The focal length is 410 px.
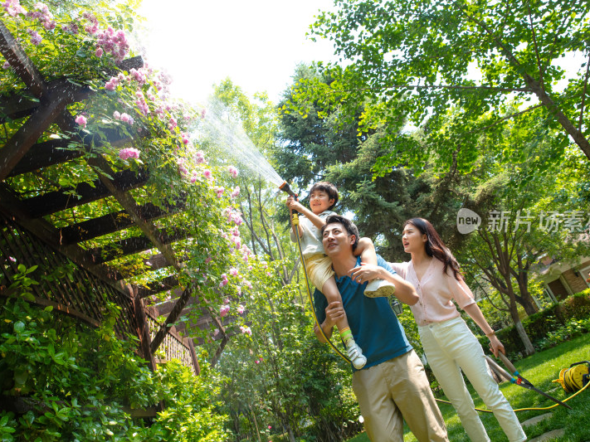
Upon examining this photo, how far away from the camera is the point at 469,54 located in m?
5.87

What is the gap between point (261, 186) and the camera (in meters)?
15.1

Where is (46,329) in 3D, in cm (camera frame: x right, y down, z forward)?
(-172, 75, 292)

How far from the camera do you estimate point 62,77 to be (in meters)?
2.70

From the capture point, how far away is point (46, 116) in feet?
8.47

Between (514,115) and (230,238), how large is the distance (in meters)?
4.53

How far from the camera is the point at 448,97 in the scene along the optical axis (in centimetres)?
628

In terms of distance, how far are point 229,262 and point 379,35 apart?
412cm

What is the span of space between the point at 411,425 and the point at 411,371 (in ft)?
0.76

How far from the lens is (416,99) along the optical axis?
639cm

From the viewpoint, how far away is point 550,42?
209 inches

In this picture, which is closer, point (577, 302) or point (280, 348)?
point (280, 348)

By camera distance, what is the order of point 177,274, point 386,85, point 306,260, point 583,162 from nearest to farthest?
1. point 306,260
2. point 177,274
3. point 386,85
4. point 583,162

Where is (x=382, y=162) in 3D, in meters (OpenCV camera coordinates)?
(1.47, -0.98, 6.87)

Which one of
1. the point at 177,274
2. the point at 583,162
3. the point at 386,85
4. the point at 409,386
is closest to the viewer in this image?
the point at 409,386

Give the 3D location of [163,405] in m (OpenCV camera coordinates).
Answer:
(-1.45, 2.05, 4.65)

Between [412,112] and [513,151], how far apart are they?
1.85 metres

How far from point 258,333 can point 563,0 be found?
6.80m

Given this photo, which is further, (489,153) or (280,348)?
(489,153)

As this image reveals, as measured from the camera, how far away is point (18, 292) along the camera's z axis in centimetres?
283

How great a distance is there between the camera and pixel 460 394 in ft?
8.48

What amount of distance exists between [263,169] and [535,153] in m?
6.20

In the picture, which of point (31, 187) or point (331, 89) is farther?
point (331, 89)
